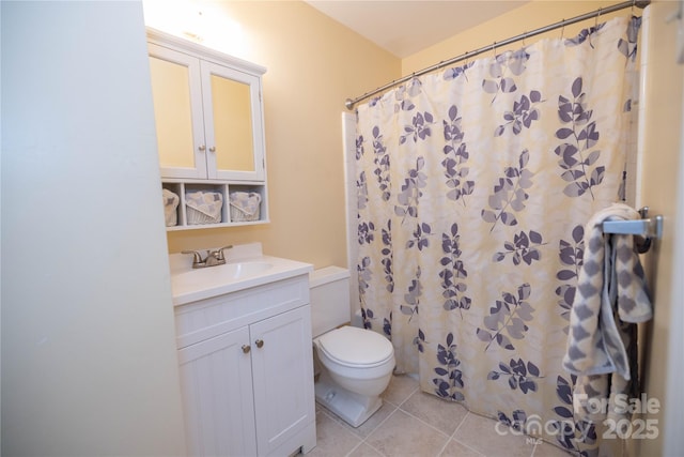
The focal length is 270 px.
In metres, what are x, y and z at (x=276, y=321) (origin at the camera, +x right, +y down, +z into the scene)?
(-0.29, 0.41, 1.20)

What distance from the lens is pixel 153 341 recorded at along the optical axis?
2.74ft

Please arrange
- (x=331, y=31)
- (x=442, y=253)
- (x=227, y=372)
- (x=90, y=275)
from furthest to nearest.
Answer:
(x=331, y=31), (x=442, y=253), (x=227, y=372), (x=90, y=275)

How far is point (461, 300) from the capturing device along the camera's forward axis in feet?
5.15

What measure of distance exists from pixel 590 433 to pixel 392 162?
172 cm

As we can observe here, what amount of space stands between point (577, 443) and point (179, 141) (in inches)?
91.4

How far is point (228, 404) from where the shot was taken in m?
1.07

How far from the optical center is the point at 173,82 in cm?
118

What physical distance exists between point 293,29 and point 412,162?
1128mm

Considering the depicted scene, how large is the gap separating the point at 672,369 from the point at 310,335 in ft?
3.88

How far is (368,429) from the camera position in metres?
1.49

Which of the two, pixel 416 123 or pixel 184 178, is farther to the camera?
pixel 416 123

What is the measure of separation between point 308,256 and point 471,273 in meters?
1.03

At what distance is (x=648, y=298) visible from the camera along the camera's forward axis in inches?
20.9

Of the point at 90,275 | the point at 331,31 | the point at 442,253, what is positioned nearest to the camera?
the point at 90,275

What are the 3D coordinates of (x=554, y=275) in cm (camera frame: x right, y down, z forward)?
(101, 22, 129)

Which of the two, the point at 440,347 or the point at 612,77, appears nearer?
the point at 612,77

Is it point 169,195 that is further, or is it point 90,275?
point 169,195

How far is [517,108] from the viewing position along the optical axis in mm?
1326

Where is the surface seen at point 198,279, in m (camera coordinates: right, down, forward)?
(-0.64, 0.23, 1.20)

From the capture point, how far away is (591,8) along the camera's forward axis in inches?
61.9

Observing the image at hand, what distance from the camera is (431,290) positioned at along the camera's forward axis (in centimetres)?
167

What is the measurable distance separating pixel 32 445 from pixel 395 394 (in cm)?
166
